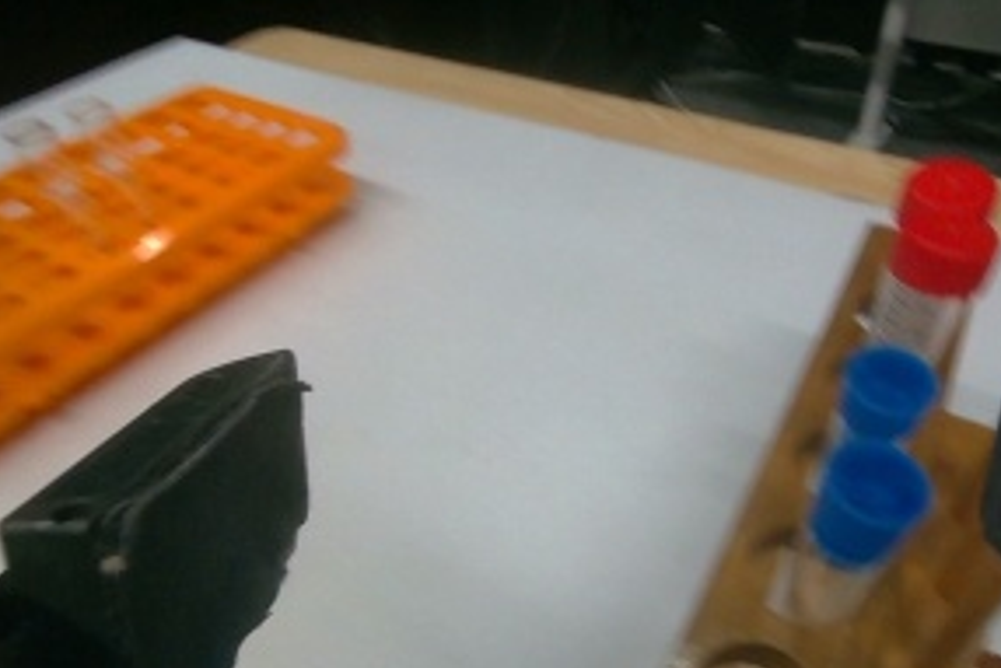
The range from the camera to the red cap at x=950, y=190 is 17 centimeters.
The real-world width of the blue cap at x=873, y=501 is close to 2 centimeters.
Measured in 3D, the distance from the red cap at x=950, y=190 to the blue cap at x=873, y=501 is 9 centimeters.
